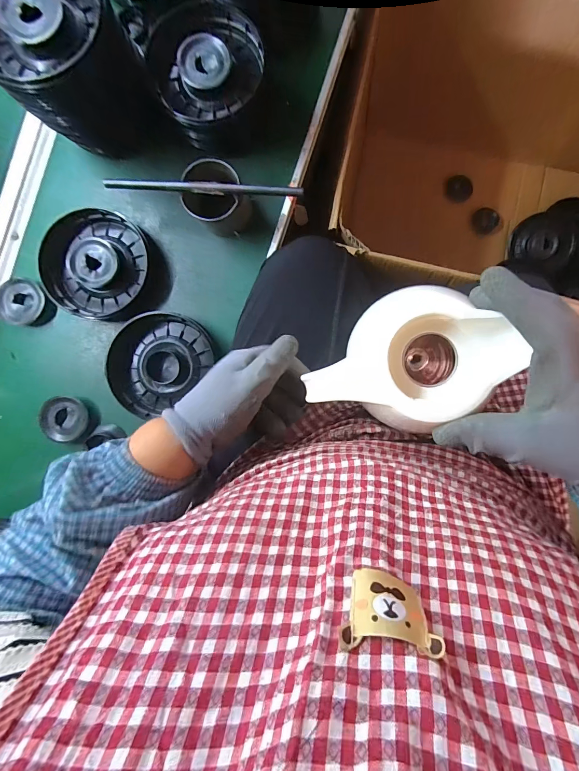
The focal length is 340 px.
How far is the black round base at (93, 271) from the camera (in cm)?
45.0
